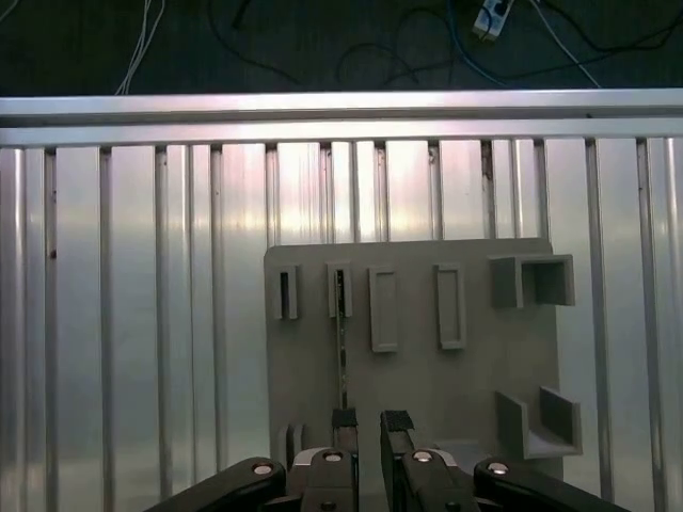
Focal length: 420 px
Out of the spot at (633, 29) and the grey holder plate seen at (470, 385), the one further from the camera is the spot at (633, 29).
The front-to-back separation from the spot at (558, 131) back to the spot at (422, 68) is 839 millimeters.
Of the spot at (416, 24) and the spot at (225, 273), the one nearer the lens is the spot at (225, 273).
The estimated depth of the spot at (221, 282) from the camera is 305 millimeters.
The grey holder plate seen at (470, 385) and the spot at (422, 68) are 1064 millimeters apart.
